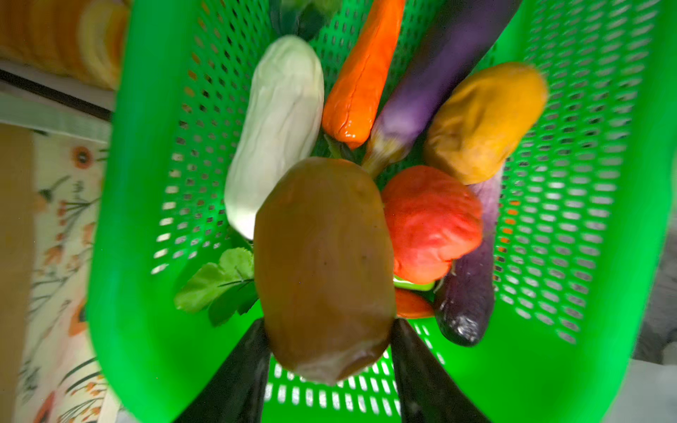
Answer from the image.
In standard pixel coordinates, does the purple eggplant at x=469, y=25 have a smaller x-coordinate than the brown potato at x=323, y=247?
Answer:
no
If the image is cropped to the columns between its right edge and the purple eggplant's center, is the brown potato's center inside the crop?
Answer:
no
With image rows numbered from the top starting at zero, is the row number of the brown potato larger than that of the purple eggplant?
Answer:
yes
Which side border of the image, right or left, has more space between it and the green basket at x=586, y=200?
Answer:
left
